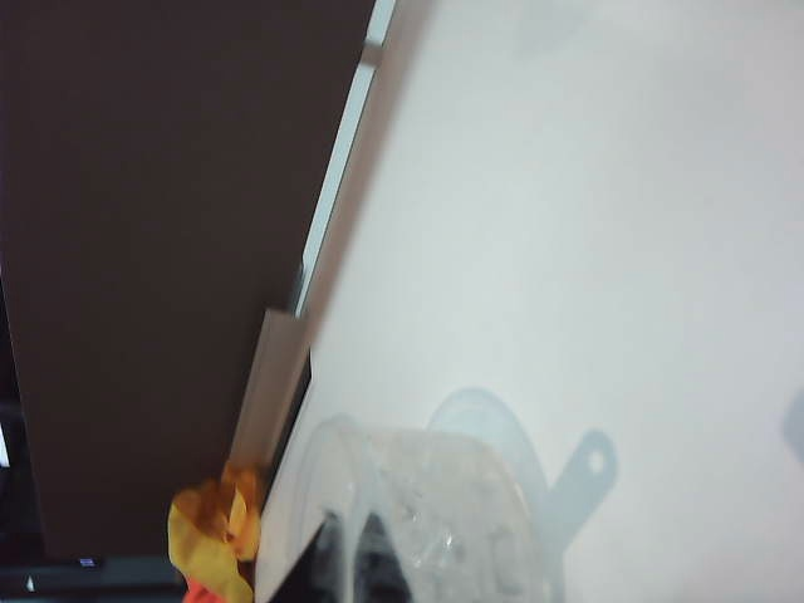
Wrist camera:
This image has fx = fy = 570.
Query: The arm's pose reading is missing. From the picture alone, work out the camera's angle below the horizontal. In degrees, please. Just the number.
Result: 20
